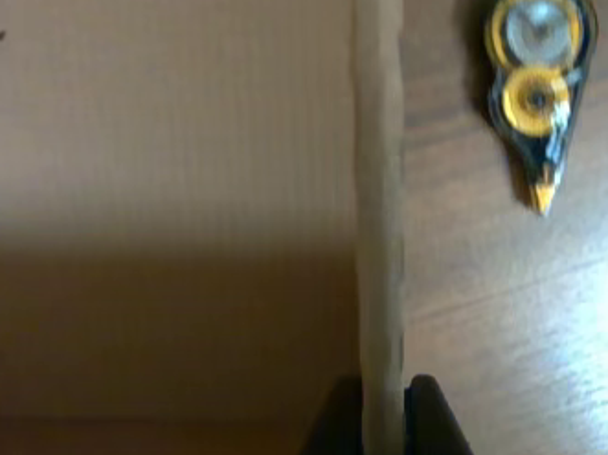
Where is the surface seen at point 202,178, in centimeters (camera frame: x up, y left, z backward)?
(1.4, 2.7, -16.9)

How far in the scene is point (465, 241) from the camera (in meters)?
0.259

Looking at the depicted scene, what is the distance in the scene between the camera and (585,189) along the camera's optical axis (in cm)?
25.4

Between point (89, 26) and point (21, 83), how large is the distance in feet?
0.081

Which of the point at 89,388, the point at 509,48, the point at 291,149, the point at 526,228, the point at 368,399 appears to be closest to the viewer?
the point at 368,399

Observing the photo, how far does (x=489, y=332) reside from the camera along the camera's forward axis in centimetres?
26.6

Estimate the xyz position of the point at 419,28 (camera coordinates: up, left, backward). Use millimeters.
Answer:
(84, -49, -243)

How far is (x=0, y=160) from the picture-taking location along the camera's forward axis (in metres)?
0.175

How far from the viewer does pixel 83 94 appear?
16.8 cm

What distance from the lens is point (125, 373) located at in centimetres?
18.6

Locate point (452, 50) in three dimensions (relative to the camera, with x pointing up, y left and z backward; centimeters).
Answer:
(7.5, -6.3, -24.4)

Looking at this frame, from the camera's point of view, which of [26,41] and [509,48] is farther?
[509,48]

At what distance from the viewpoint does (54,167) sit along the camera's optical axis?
174mm

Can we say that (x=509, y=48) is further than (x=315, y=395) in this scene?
Yes

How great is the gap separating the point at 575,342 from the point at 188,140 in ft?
0.664

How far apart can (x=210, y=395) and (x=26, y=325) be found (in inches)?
2.21

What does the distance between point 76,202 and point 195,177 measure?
0.112 feet

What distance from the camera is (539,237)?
0.847ft

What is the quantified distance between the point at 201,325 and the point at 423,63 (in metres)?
0.142

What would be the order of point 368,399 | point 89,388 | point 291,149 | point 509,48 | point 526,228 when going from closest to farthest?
1. point 368,399
2. point 291,149
3. point 89,388
4. point 509,48
5. point 526,228

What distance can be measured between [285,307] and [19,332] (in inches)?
3.06

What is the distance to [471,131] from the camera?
250mm

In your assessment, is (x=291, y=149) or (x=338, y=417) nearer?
(x=338, y=417)
